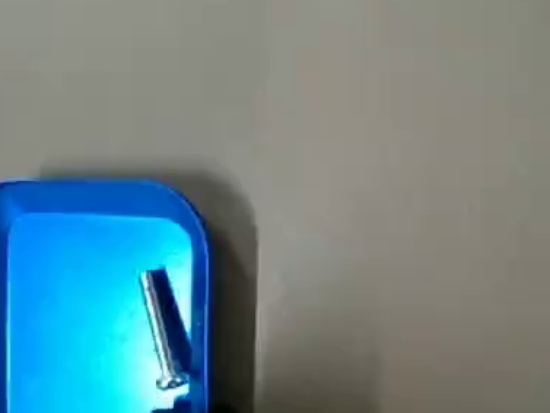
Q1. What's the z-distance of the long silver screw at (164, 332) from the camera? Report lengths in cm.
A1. The long silver screw at (164, 332) sits about 15.3cm away.

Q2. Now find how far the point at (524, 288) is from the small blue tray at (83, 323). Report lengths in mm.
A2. Best guess: 118mm.

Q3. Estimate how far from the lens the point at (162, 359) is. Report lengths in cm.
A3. The point at (162, 359) sits about 15.2cm away.

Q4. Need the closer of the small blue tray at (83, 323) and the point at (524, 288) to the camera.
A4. That would be the point at (524, 288).

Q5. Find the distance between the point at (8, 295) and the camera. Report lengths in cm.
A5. The depth is 16.9cm.

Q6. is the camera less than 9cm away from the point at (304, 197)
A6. no

